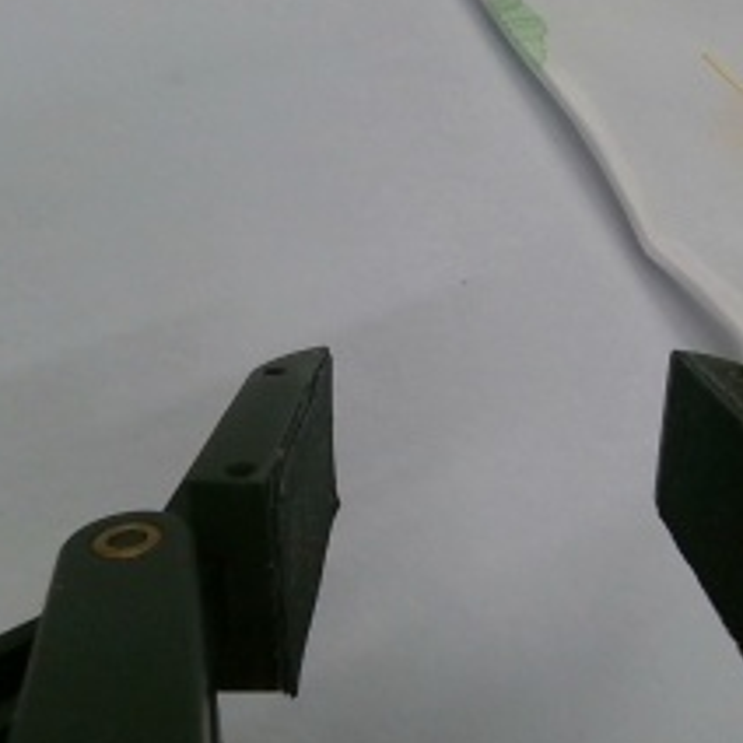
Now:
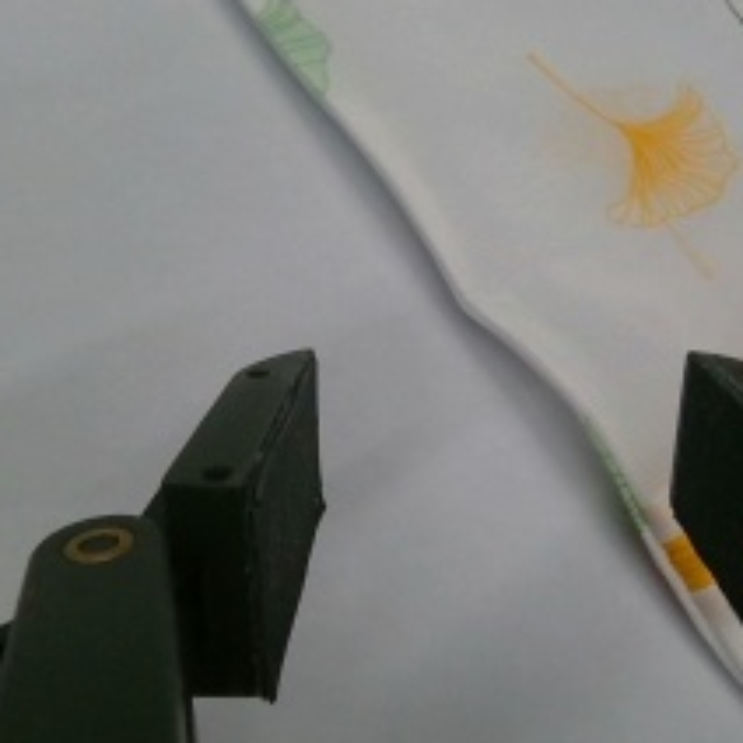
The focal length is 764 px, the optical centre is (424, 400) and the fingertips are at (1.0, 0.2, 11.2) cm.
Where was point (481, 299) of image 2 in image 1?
[664, 245]
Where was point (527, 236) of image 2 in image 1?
[700, 201]
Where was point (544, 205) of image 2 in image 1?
[715, 178]
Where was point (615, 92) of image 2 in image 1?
out of view
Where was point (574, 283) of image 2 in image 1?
[739, 244]
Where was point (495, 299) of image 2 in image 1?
[675, 248]
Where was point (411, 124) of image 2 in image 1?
[608, 98]
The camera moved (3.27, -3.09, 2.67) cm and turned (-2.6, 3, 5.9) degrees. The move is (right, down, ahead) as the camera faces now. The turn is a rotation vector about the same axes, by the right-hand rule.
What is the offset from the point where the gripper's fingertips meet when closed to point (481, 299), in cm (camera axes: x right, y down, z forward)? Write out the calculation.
Same point in image 1: (664, 245)
Lens distortion: small
Without the rotation = (664, 245) rotated by (2.6, -3, -5.9) degrees = (604, 189)
Disparity in x = 604 - 481 = 123 px
Pixels from centre = 604 - 424 = 180 px
Depth = (focal length × move right - pixels from centre × move ahead) / disparity = (764 × 3.27 - 180 × 2.67) / 123 = (2498.28 - 480.6) / 123 = 2017.68 / 123 = 16.4 cm
Right of the camera = (x - centre x) × depth / focal length = (481 - 424) × 16.4 / 764 = 1.2 cm
Down from the camera = (y - centre y) × depth / focal length = (299 - 400) × 16.4 / 764 = -2.2 cm
Offset = (right, down, depth) - fingertips = (1.2, -2.2, 16.4) - (1.0, 0.2, 11.2) = (0.2, -2.4, 5.2) cm
If I closed now, would that point be between the fingertips? no
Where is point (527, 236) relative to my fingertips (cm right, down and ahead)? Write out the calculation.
Same point in image 1: (700, 201)
Lens distortion: small
Without the rotation = (700, 201) rotated by (2.6, -3, -5.9) degrees = (636, 142)
Disparity in x = 636 - 527 = 109 px
Pixels from centre = 636 - 424 = 212 px
Depth = (focal length × move right - pixels from centre × move ahead) / disparity = (764 × 3.27 - 212 × 2.67) / 109 = (2498.28 - 566.04) / 109 = 1932.24 / 109 = 17.7 cm
Right of the camera = (x - centre x) × depth / focal length = (527 - 424) × 17.7 / 764 = 2.4 cm
Down from the camera = (y - centre y) × depth / focal length = (236 - 400) × 17.7 / 764 = -3.8 cm
Offset = (right, down, depth) - fingertips = (2.4, -3.8, 17.7) - (1.0, 0.2, 11.2) = (1.4, -4.0, 6.5) cm
If I closed now, would that point be between the fingertips? no
